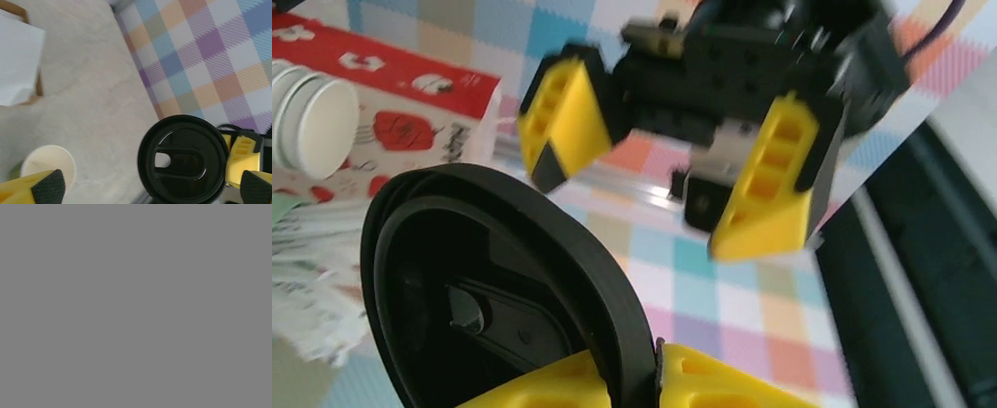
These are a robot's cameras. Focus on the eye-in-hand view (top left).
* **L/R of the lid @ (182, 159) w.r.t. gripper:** Right.
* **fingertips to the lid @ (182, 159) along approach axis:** 7 cm.
